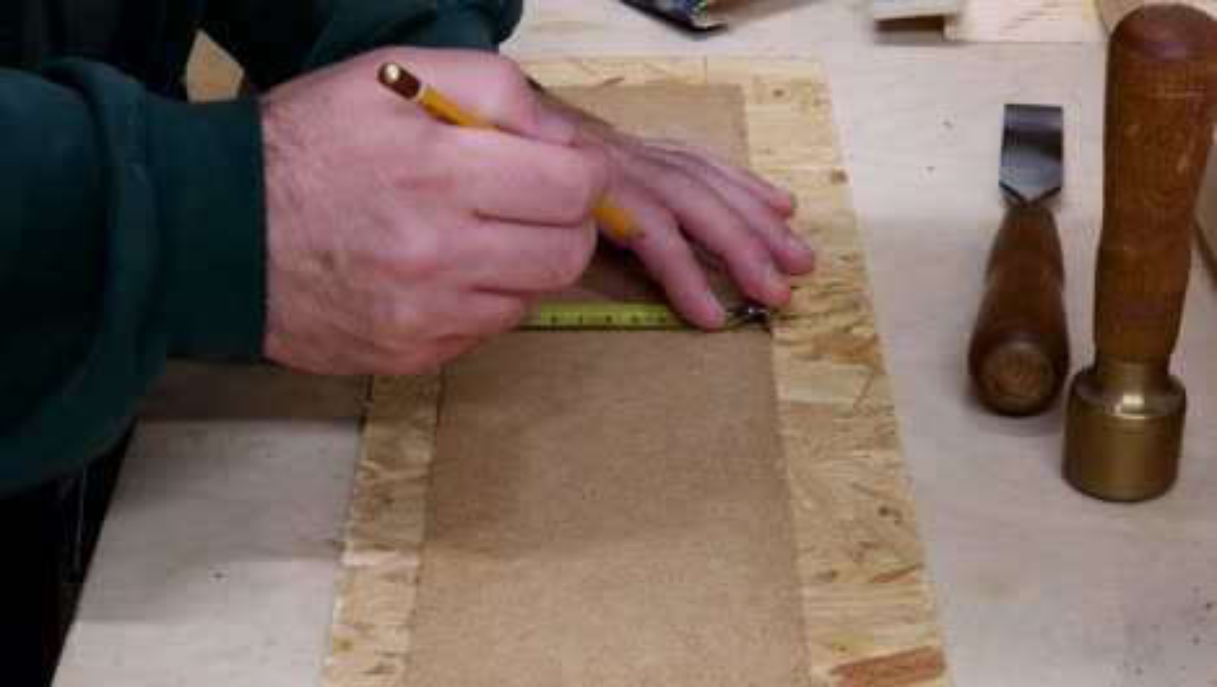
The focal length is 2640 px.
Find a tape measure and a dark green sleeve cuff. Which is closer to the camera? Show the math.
Tape measure: pixel (630, 316), depth ≈ 129.4 cm
Dark green sleeve cuff: pixel (211, 225), depth ≈ 108.7 cm
Depths: 108.7 < 129.4
Closer to the camera: dark green sleeve cuff
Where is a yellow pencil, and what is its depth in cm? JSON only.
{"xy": [474, 121], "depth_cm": 111.6}
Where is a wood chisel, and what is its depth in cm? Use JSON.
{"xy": [1023, 274], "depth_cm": 123.6}
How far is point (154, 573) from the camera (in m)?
1.16
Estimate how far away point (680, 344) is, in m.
1.28
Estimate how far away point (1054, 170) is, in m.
1.38
